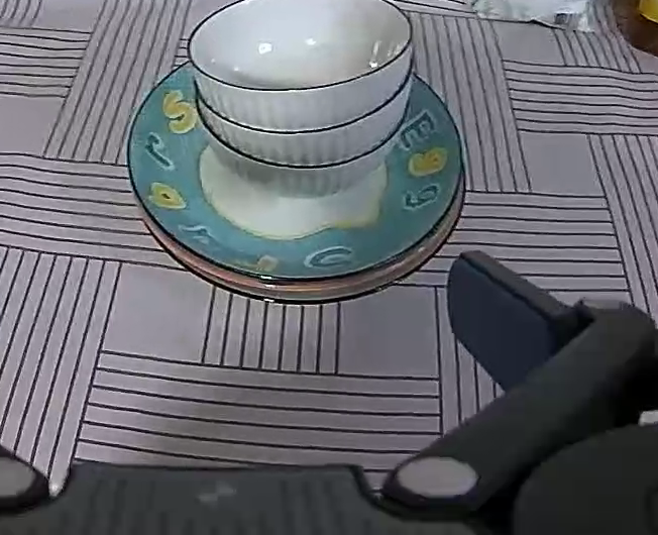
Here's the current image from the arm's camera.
From the viewpoint of this photo, the point at (581,316) is 10.5cm away.
As for the point at (268,74) and the point at (565,87), the farther away is the point at (565,87).
The point at (210,258) and the point at (149,77) sit about 21.5cm from each other.
From the viewpoint of this photo, the point at (431,245) is 41.8cm away.
The estimated depth of the point at (210,258) from the camera is 39.4cm.
